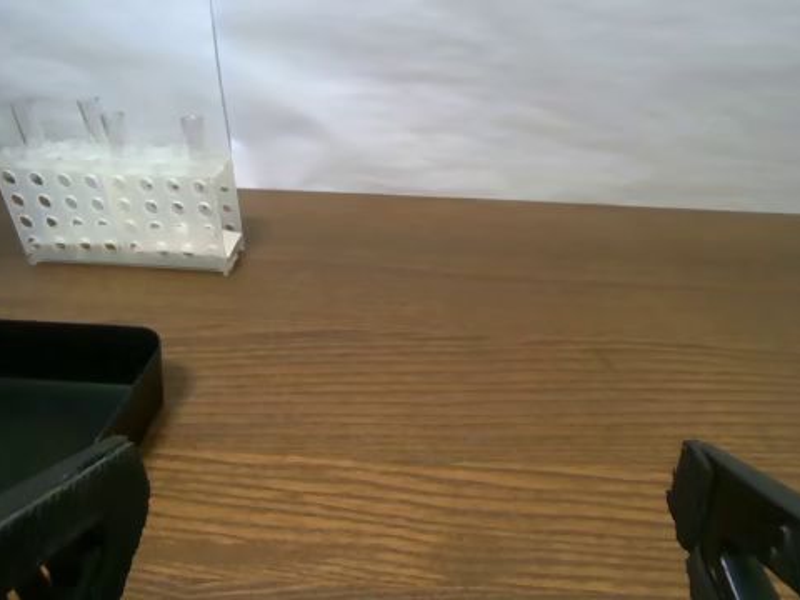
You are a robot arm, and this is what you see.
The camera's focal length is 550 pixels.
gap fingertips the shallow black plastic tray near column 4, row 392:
35.2 cm
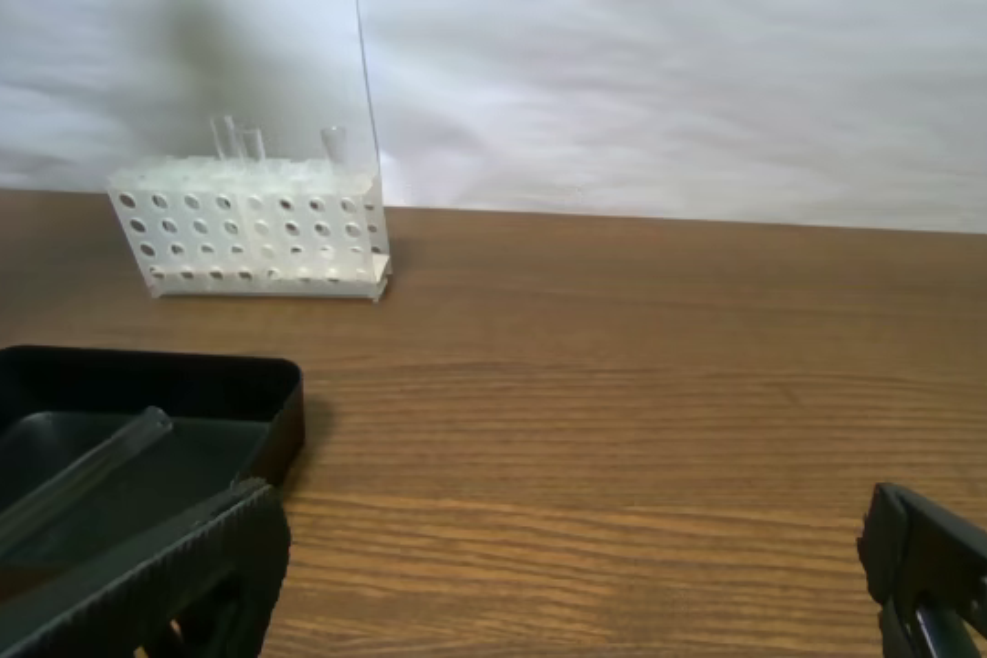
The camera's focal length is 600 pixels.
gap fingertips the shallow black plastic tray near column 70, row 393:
38.3 cm
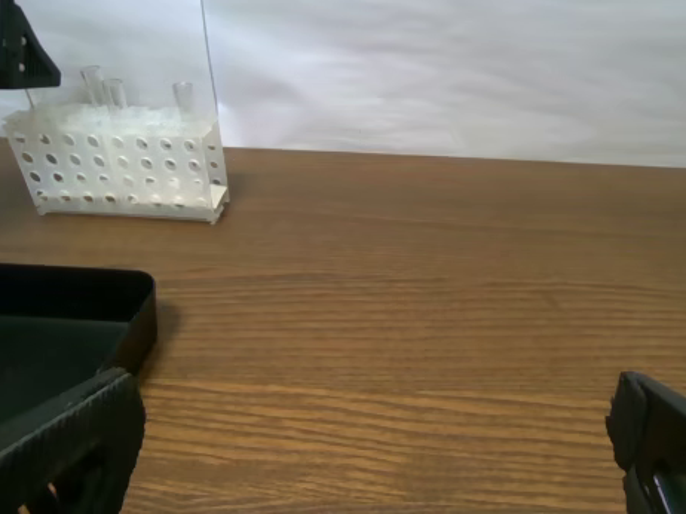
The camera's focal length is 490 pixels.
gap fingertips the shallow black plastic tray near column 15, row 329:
35.2 cm
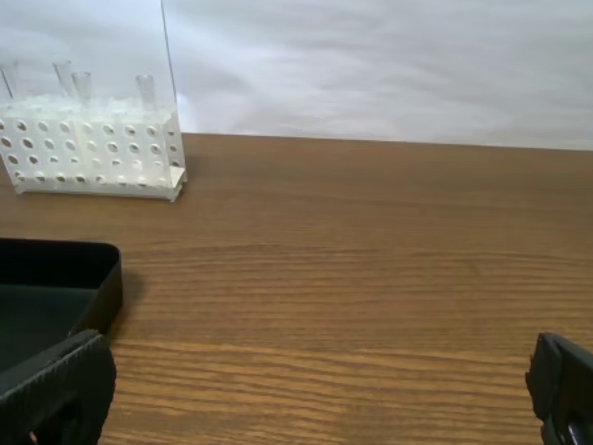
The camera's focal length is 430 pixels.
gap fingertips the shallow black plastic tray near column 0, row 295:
35.1 cm
